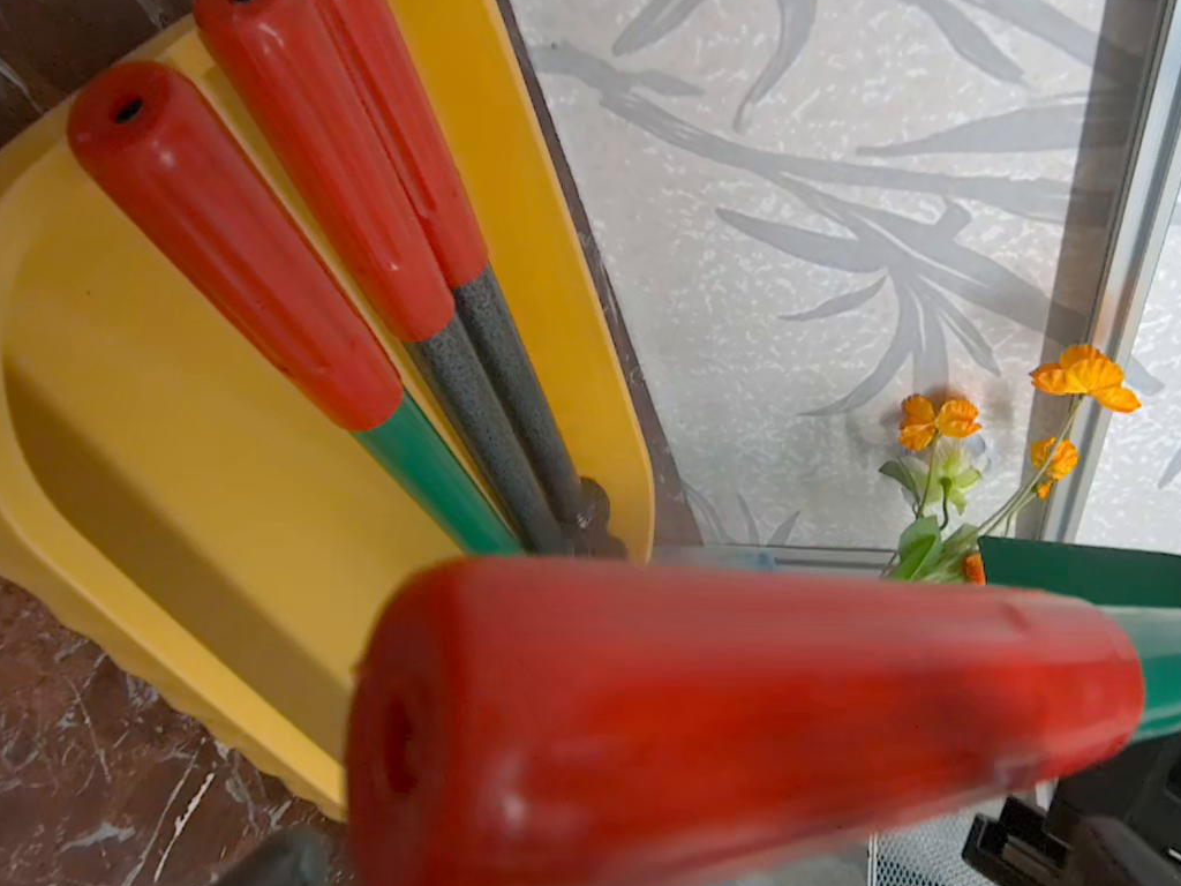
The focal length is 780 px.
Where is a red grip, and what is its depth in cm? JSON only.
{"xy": [149, 136], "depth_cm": 14.5}
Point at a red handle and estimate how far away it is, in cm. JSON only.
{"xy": [264, 31], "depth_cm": 17.3}
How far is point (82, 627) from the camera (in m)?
0.195
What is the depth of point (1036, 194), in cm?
55.3
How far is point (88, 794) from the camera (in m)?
0.229
